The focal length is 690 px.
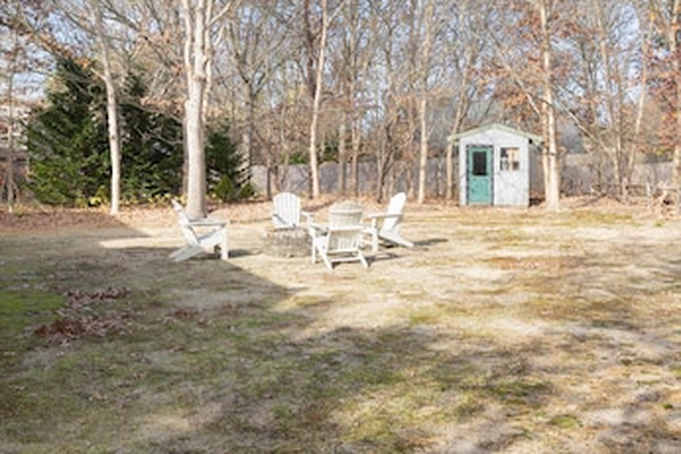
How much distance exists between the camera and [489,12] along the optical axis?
23912mm

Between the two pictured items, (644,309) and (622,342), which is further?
(644,309)

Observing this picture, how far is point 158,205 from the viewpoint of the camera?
20.3 m

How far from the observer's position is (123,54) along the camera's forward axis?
1968 centimetres

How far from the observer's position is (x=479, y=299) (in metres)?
7.03

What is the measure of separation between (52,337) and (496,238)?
860 cm

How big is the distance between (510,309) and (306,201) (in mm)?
15515

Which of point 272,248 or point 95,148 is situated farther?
point 95,148

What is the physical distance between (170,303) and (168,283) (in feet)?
3.90

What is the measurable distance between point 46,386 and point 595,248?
875 cm

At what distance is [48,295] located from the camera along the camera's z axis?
25.2 ft

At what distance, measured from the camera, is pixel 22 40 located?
714 inches

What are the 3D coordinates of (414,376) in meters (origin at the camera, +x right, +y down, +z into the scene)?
(0.49, 0.96, 4.58)

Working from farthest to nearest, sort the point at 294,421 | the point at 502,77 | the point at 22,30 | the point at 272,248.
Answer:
the point at 502,77 → the point at 22,30 → the point at 272,248 → the point at 294,421

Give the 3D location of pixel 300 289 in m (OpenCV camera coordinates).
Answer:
(-0.43, 0.68, 7.78)

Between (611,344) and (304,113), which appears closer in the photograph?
(611,344)

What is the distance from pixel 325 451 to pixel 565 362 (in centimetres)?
212

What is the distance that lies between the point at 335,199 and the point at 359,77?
511 cm

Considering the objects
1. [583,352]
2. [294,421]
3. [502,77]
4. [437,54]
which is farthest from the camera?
[437,54]

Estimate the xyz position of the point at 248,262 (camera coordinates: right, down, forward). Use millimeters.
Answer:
(-1265, 472, 9951)

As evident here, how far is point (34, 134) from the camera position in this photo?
63.6ft

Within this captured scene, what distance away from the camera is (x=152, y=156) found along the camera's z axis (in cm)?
2077

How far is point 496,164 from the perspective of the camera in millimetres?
22221
